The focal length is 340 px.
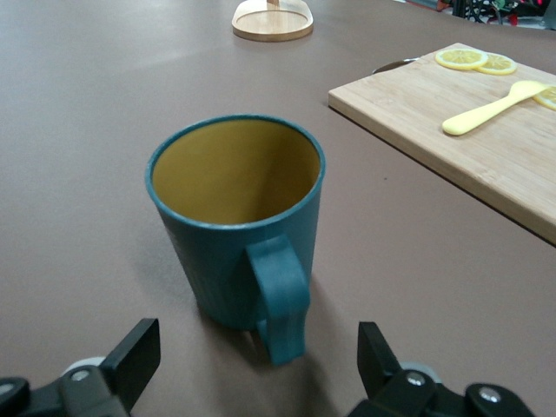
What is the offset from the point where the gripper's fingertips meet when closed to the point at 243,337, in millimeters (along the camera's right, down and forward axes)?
(-11, 10, 30)

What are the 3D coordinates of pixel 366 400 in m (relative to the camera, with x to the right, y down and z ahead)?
(0.022, 0.049, 0.087)

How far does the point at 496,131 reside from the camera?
309 millimetres

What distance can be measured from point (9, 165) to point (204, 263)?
0.926ft

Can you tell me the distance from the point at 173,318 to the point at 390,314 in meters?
0.131

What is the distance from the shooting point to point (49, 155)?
32.0 cm

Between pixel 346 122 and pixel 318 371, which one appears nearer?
pixel 318 371

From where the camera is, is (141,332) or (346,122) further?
(346,122)

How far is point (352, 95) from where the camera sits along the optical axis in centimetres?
36.0

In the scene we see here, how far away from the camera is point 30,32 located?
22.24 inches

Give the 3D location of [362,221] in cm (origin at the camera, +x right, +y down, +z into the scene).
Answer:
(6.2, 0.7, 25.6)

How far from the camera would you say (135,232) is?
250 mm

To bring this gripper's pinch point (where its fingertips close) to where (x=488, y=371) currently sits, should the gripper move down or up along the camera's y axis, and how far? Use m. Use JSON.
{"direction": "down", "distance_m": 0.023}

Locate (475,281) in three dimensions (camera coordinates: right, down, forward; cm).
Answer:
(12.7, 4.5, 21.8)

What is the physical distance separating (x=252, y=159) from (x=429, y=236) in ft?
0.465

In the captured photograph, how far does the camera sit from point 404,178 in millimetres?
290

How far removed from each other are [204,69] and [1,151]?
0.825 feet

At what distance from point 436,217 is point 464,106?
15.6 centimetres

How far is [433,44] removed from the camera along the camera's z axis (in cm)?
50.1

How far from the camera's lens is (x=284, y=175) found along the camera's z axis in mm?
200

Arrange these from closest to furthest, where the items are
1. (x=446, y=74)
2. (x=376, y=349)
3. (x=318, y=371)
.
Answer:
(x=376, y=349), (x=318, y=371), (x=446, y=74)

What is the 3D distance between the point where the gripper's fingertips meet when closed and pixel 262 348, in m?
0.029

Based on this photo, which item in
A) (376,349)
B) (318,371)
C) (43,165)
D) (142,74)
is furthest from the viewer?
(142,74)

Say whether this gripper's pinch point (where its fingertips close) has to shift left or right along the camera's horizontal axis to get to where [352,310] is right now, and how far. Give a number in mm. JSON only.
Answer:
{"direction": "right", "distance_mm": 54}

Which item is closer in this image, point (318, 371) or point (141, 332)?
point (141, 332)

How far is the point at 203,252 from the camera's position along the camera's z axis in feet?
0.453

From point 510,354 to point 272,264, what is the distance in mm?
154
